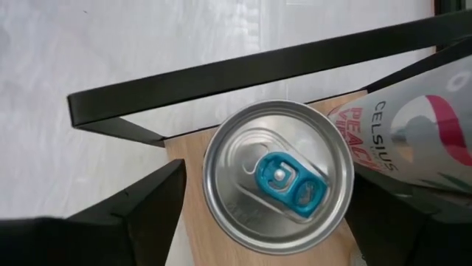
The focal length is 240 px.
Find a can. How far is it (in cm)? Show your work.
Pixel: (279, 168)
Endpoints: (203, 177), (352, 177)
Size in the image = 352 - 203 = 149 px
Real size ≈ 5.3 cm
Depth = focal length · real size / size in the image = 240 · 5.3 / 149 = 8.5 cm
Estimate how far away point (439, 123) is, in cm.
8.8
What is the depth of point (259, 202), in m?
0.086
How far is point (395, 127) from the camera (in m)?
0.110
